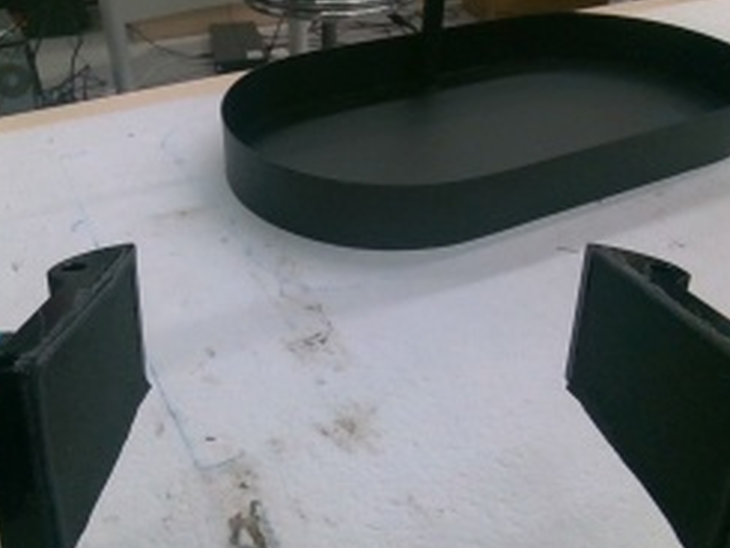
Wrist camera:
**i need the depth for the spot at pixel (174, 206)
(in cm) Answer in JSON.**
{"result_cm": 28.7}

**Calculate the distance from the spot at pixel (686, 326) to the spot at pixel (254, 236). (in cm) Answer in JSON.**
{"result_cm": 20.7}

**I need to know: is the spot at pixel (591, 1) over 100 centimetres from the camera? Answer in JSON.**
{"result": true}

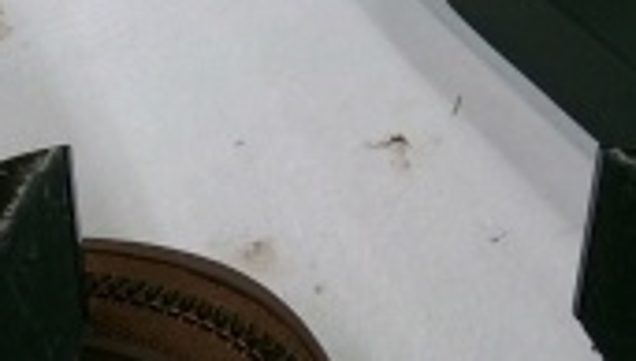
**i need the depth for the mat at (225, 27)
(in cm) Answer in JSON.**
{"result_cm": 26.5}

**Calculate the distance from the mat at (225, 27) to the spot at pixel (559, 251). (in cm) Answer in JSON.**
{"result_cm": 13.0}

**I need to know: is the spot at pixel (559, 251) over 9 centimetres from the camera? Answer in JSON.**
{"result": true}

